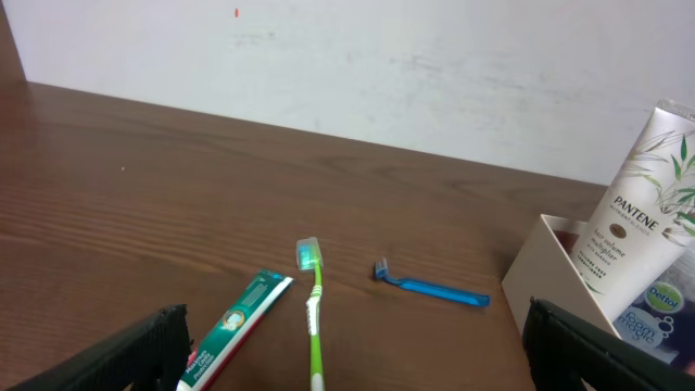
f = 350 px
If the arm on the image's left takes whichever of the two is further left, which does it take, the Pantene tube at pixel (637, 235) or the blue razor at pixel (432, 289)?
The blue razor
Measuring horizontal pixel position from the image's left edge, is the Pantene tube at pixel (637, 235) nearer to that edge than the blue razor at pixel (432, 289)?
No
Cutting a taut straight cable from the camera to each object, which object, the blue razor at pixel (432, 289) or the Pantene tube at pixel (637, 235), gets the shorter cable?
The Pantene tube
With two side-by-side cameras at this spot, which would have the bigger pixel offset between views: the blue razor at pixel (432, 289) or the Pantene tube at pixel (637, 235)?
The Pantene tube
